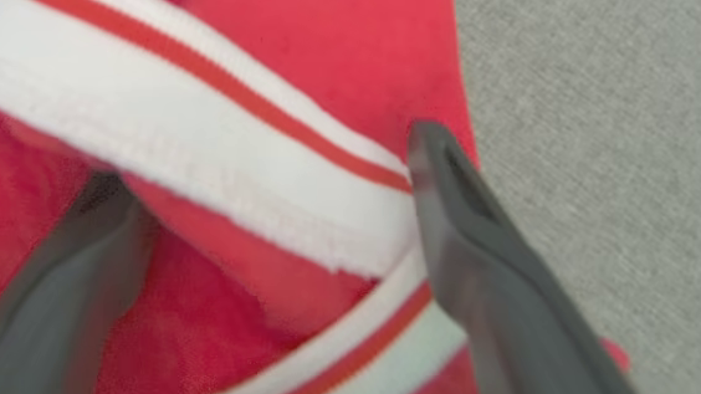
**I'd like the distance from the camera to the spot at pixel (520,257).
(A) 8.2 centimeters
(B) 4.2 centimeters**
(A)

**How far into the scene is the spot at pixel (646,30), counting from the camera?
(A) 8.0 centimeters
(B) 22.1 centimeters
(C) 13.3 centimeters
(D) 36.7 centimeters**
(B)

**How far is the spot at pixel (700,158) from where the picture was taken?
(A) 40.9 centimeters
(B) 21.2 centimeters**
(B)

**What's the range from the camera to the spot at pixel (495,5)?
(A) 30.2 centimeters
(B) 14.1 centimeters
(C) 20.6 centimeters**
(C)

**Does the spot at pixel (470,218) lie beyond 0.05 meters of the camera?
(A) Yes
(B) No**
(A)

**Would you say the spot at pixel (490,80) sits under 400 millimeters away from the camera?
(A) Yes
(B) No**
(A)

